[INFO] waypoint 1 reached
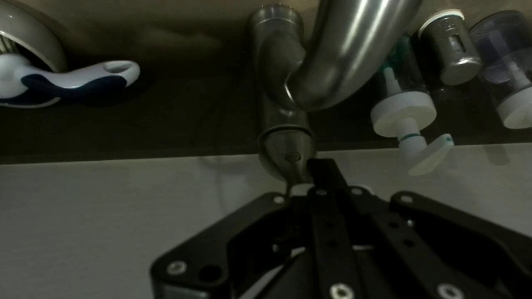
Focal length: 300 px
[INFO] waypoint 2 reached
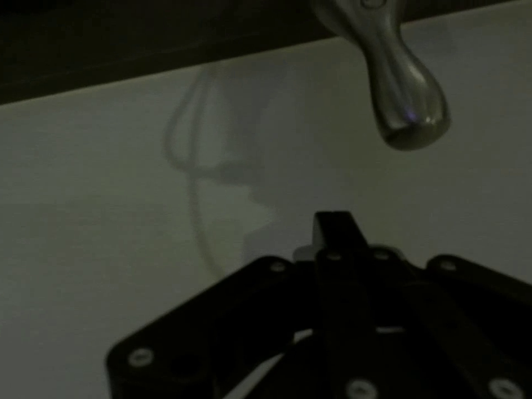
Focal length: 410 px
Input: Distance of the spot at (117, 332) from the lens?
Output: approximately 28.7 cm
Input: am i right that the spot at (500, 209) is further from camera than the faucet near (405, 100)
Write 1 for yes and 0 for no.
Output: 1
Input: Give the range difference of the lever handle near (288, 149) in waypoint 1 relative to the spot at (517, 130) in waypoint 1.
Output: approximately -13.5 cm
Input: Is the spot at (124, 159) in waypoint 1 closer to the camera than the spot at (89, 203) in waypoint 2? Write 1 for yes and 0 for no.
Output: 0
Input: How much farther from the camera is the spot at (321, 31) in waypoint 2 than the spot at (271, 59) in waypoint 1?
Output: 4.3 cm
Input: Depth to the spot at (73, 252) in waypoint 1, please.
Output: approximately 33.2 cm
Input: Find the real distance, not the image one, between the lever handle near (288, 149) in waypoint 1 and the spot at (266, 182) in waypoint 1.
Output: approximately 13.0 cm
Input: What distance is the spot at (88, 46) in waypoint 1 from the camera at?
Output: approximately 33.5 cm
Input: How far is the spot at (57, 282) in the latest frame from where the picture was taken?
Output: approximately 29.3 cm
